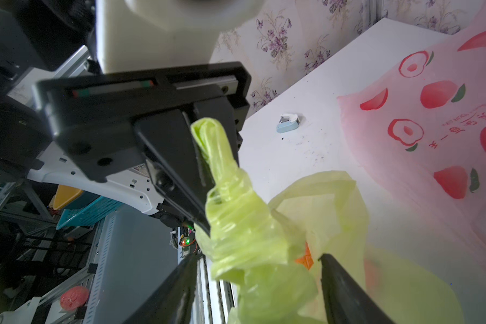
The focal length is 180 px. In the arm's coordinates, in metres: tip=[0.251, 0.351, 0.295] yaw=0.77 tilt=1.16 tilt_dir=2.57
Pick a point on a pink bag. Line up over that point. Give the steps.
Pink bag: at (427, 125)
Where the gripper would land: (335, 293)
Gap right in the image ≈ 0.233 m
Gap up in the image ≈ 0.252 m
Image right, in the arm's axes = (cos(yaw), sin(yaw)) = (cos(0.77), sin(0.77)) = (0.718, 0.696)
Image up, in the arm's axes = (-sin(yaw), cos(yaw)) = (-0.696, 0.718)
Move = gap right × image right + gap up × image up = 0.233 × (0.718, 0.696) + 0.252 × (-0.696, 0.718) = (-0.008, 0.343) m
New position = tip + move = (0.251, 0.351) + (-0.008, 0.343) = (0.243, 0.694) m
Length of the move = √((-0.008)² + 0.343²) = 0.343 m
Lined up before the move (within 0.02 m)? 0.343 ≥ 0.02, so no
